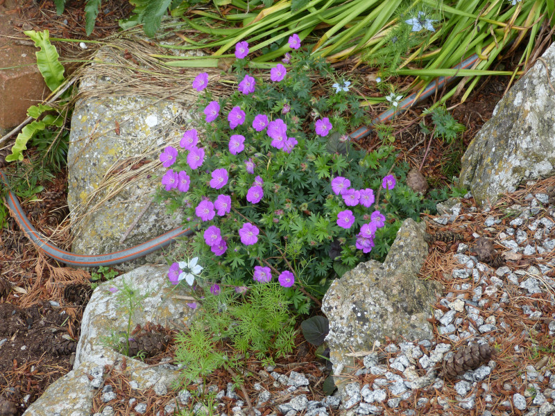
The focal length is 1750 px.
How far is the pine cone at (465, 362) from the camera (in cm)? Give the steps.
Endpoints: (442, 371), (492, 348)
True size ≈ 8.1 cm
Apparent size = √((492 − 442)² + (371 − 348)²) = 55 px
Distance from the camera = focal length × true size / apparent size = 1750 × 8.1 / 55 = 257.7 cm
